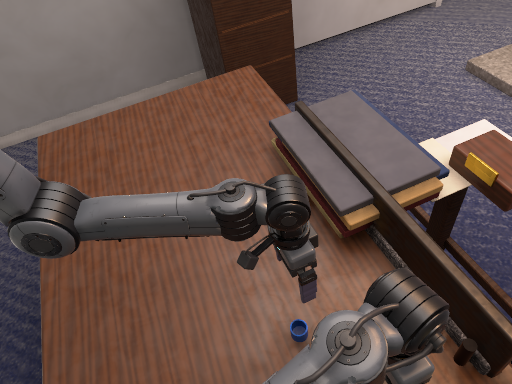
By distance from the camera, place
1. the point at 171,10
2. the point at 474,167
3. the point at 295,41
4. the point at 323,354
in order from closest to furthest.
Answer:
the point at 323,354, the point at 474,167, the point at 171,10, the point at 295,41

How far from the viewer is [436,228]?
151.2 cm

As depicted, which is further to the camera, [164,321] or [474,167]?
[474,167]

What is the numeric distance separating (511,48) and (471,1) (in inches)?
39.03

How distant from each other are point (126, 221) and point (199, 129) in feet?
3.131

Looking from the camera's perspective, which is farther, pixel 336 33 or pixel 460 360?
pixel 336 33

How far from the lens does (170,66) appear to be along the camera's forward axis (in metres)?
2.977

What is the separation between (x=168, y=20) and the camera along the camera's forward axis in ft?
9.033

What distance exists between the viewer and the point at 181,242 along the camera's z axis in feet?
3.720

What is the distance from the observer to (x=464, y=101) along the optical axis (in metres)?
2.546

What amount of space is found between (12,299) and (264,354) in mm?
1656

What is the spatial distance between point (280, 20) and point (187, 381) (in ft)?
6.837

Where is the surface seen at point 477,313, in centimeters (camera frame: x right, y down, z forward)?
(42.3, 23.2, 74.9)

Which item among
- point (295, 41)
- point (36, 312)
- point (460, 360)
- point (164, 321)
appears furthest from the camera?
point (295, 41)

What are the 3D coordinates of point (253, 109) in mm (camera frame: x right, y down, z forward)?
(-10, -322, 1530)

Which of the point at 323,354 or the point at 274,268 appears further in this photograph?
the point at 274,268

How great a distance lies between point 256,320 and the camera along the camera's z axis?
944 mm

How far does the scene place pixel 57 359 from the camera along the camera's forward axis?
37.14 inches

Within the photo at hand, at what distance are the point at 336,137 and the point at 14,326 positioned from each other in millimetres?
1757

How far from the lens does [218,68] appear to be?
258.0cm

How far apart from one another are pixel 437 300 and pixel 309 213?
232 millimetres

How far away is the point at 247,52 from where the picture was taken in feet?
7.854

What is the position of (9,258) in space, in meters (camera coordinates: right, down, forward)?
(-1.354, 0.365, 2.154)
